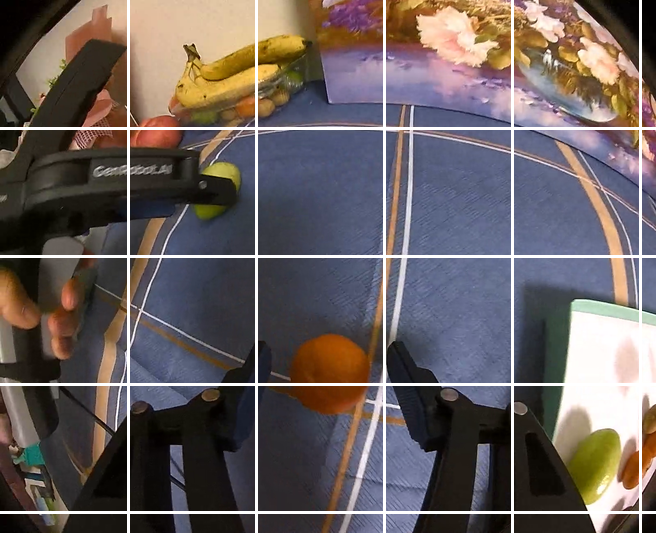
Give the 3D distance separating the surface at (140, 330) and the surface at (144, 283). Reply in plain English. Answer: ~4.4 cm
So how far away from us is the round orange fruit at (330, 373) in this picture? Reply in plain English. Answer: Roughly 10.1 cm from the viewpoint.
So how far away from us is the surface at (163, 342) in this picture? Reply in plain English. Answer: The depth is 15.4 cm.
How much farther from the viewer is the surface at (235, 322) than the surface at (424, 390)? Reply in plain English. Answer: It's 7.6 cm farther away.
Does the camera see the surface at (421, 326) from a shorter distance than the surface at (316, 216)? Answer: Yes
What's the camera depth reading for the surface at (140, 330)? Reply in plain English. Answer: Maybe 16.3 cm.
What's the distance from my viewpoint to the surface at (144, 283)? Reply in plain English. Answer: I'd say 18.2 cm.
